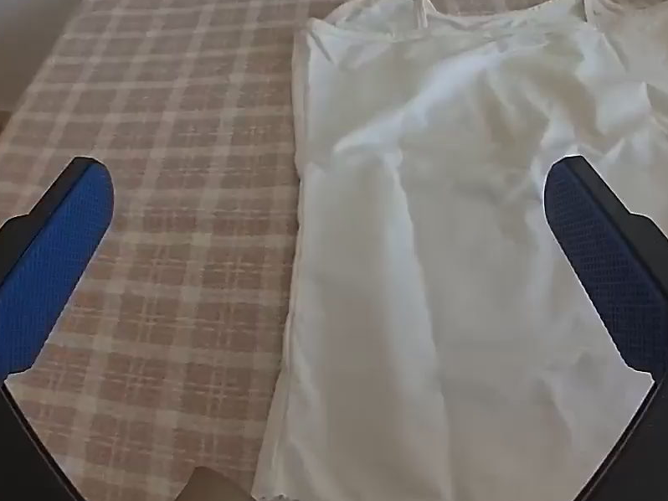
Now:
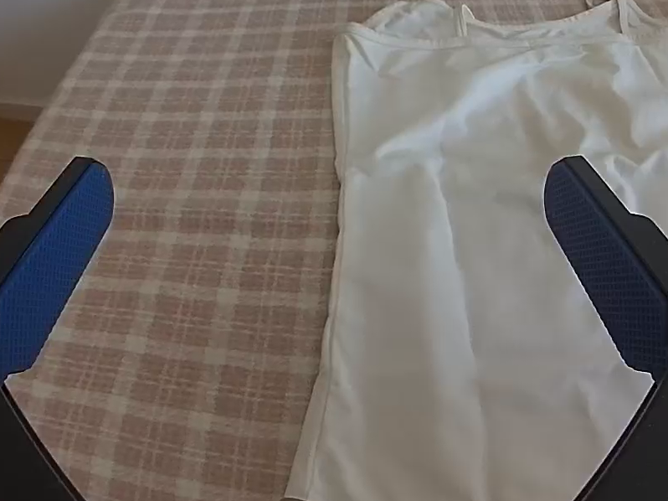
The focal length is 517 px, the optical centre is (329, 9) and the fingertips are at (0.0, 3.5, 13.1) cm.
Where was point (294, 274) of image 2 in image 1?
[255, 271]
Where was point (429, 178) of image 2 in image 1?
[388, 172]
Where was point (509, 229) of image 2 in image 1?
[469, 222]
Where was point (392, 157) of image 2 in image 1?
[350, 151]
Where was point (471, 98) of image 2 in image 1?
[431, 90]
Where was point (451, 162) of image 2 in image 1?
[411, 156]
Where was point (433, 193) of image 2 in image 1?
[392, 186]
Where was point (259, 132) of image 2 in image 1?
[220, 130]
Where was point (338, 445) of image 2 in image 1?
[300, 441]
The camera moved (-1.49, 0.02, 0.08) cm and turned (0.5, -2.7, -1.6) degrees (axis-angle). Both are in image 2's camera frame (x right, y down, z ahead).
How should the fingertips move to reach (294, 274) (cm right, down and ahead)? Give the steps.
In image 1: (255, 271)
Lens distortion: too large to triangulate
Depth ≈ 27.0 cm
Right of the camera ≈ -2.1 cm
Down from the camera ≈ 15.3 cm
Offset = (right, down, depth) − fingertips = (-2.1, 15.3, 27.0) − (0.0, 3.5, 13.1) = (-2.1, 11.8, 13.9) cm
If I closed now, would that point be between the fingertips? no
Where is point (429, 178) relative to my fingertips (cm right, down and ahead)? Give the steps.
In image 1: (388, 172)
Lens distortion: too large to triangulate
Depth ≈ 31.1 cm
Right of the camera ≈ 6.3 cm
Down from the camera ≈ 10.7 cm
Offset = (right, down, depth) − fingertips = (6.3, 10.7, 31.1) − (0.0, 3.5, 13.1) = (6.3, 7.2, 18.0) cm
If I closed now, would that point be between the fingertips? no
